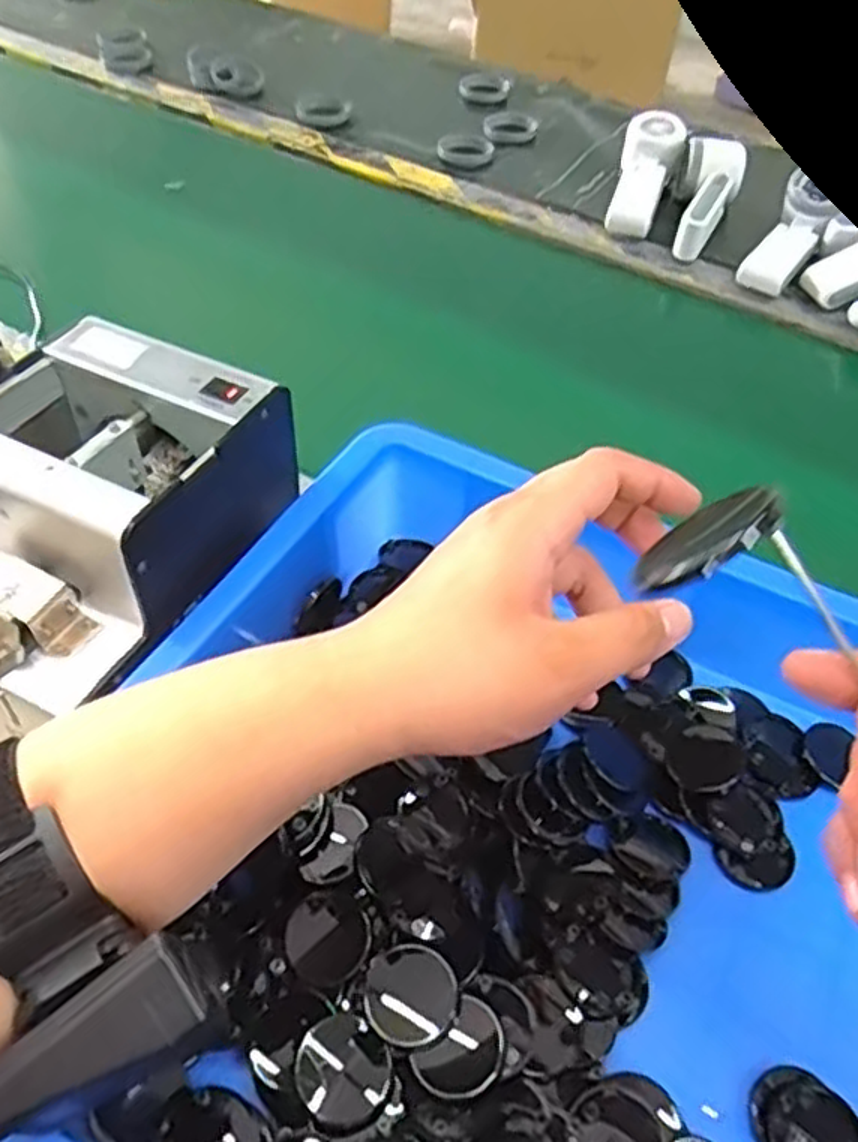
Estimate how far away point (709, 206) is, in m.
0.833
